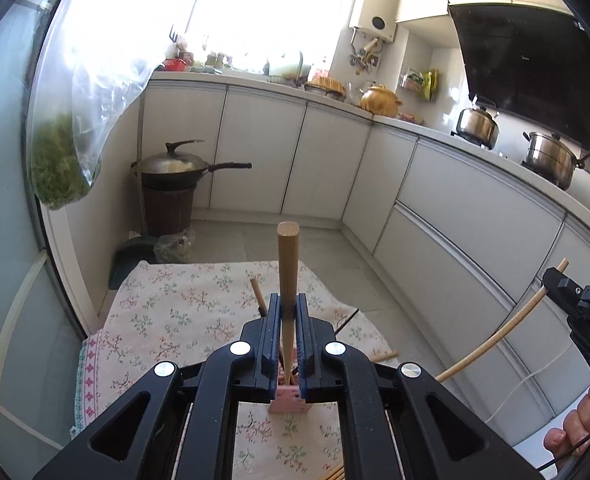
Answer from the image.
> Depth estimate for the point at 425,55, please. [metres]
1.233 m
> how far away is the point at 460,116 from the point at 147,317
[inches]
55.7 in
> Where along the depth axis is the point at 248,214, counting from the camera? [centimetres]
134.5 cm
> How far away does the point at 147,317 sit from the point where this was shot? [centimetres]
39.8 cm
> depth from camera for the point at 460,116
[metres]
0.871 m
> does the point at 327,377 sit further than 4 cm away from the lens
Yep
